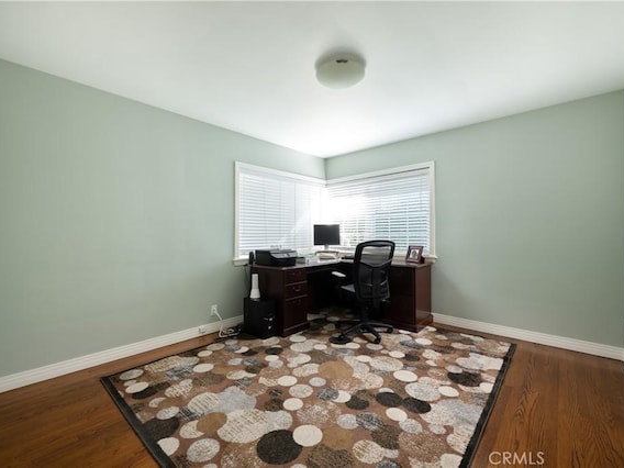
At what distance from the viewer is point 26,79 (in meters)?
2.33

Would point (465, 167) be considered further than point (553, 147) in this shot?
Yes

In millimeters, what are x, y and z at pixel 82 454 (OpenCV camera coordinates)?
(-1208, 1162, 1591)

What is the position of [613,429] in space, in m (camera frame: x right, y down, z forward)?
(1.77, 1.15, 1.77)

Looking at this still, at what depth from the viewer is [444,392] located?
84.6 inches

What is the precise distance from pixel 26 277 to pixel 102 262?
502 millimetres

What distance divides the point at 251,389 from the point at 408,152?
11.2ft

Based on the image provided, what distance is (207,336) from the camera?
332cm

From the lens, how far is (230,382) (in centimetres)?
231

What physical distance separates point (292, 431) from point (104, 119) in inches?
117

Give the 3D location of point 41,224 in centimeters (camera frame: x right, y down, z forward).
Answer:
(-214, -7, 239)

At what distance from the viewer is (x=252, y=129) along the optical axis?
3680mm

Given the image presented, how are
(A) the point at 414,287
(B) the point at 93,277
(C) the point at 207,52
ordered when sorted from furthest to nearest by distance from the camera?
(A) the point at 414,287 > (B) the point at 93,277 > (C) the point at 207,52

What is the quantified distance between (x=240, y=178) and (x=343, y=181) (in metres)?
1.74

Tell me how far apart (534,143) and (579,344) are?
2.03 m

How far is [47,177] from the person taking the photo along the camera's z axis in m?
2.42

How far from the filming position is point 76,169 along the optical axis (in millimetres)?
2557

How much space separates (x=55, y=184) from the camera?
8.05 ft

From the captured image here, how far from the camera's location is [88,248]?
262cm

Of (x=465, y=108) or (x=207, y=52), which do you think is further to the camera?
(x=465, y=108)

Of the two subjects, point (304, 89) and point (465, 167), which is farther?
point (465, 167)

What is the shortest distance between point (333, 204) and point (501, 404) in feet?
11.6

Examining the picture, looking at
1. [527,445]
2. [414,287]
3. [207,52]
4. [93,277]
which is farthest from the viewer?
[414,287]
